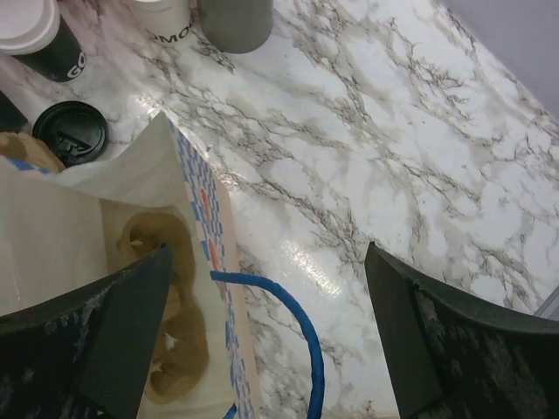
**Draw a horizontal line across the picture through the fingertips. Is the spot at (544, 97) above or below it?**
above

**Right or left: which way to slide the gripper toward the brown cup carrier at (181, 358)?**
left

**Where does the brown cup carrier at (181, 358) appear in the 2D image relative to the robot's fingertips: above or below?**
below

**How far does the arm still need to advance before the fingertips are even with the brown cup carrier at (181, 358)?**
5 cm

